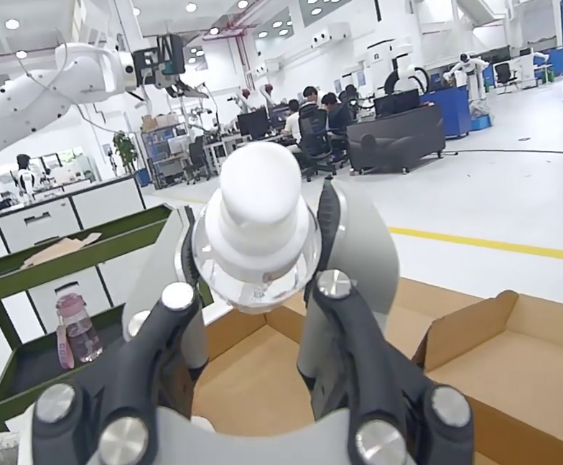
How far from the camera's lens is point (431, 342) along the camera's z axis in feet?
1.311

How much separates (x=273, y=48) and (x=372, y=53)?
3.511 meters

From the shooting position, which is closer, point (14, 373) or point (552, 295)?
point (14, 373)

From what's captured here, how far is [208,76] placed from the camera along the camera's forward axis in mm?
6663

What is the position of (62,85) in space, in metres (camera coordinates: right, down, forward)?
(-0.329, -0.216, 0.476)

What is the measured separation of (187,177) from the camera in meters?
6.411

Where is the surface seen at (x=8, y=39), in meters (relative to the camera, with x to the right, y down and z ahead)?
(-5.121, -3.568, 5.730)

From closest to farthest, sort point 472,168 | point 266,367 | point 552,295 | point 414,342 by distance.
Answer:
point 414,342 < point 266,367 < point 552,295 < point 472,168

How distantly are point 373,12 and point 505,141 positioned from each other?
345.4 centimetres

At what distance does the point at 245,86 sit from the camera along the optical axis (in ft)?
21.873

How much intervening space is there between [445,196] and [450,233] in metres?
0.789

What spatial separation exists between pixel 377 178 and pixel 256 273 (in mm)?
4186

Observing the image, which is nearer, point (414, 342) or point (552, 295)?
point (414, 342)

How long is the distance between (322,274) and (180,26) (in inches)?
323.80

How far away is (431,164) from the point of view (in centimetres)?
405.1

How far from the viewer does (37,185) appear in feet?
18.787

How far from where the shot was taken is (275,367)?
1.812ft

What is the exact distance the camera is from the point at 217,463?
5.7 cm

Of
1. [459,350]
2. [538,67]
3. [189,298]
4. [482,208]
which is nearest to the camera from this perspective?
[189,298]

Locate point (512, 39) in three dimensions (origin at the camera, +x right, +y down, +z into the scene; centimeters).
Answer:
(460.6, -383.8, 655.2)

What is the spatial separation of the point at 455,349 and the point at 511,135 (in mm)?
5174

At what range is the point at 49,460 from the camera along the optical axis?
0.060m

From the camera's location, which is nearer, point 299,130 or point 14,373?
point 14,373
